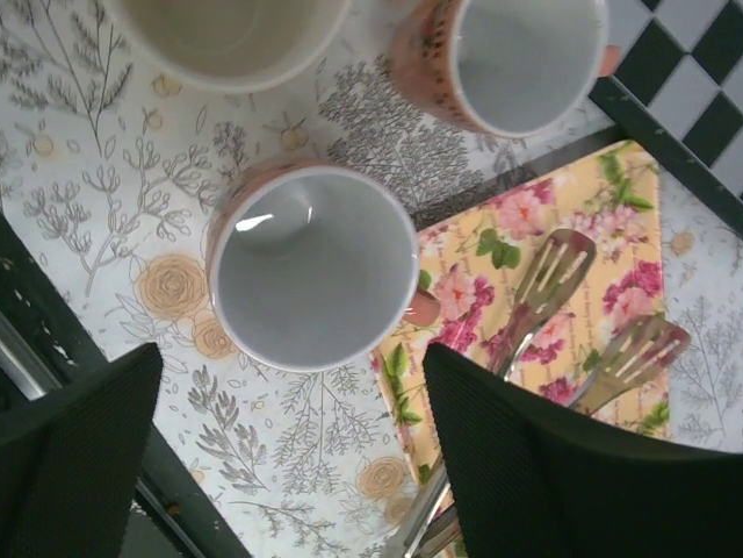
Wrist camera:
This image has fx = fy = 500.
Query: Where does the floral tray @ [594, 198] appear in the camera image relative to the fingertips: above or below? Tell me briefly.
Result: In the camera image, the floral tray @ [594, 198] is above the fingertips.
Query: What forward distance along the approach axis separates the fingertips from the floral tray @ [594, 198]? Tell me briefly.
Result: The floral tray: 16.9 cm.
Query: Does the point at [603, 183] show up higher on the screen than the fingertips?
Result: Yes.
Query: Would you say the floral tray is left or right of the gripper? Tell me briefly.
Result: Right, that's it.
